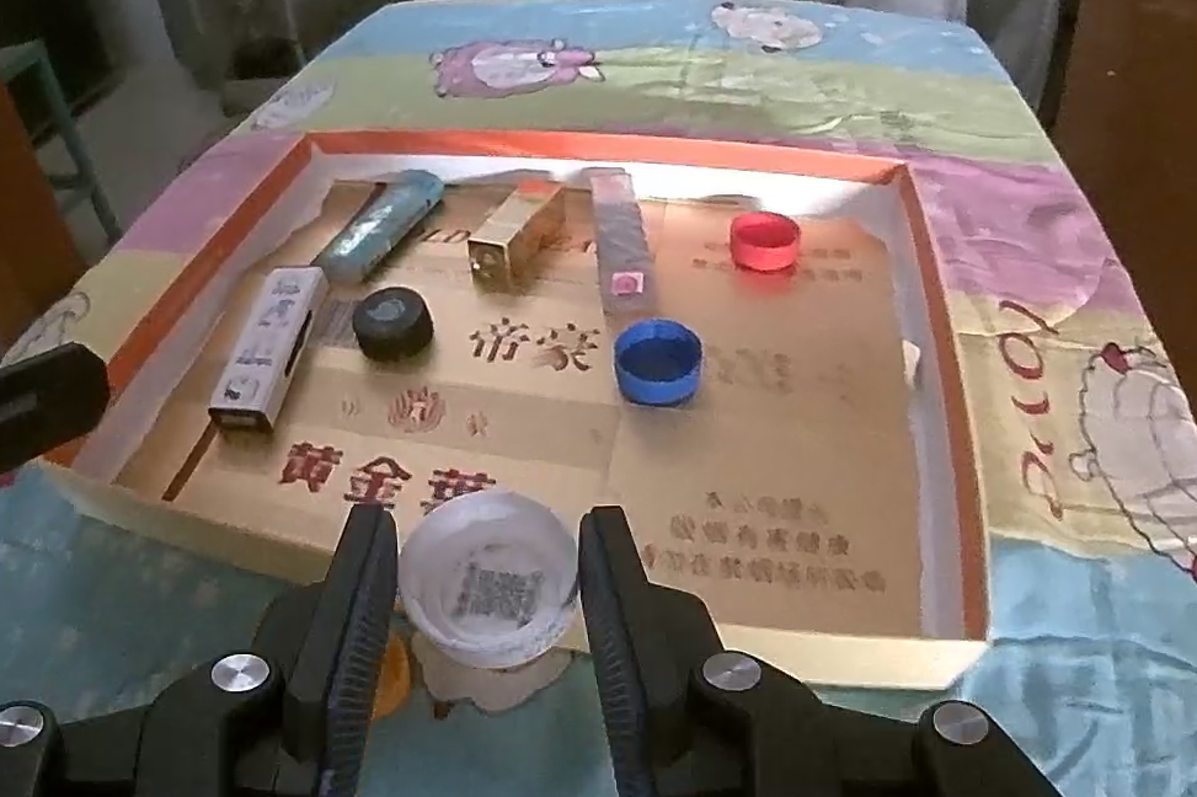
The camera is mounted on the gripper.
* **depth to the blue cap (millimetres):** 262
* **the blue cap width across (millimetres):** 30
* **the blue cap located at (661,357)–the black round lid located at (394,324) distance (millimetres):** 99
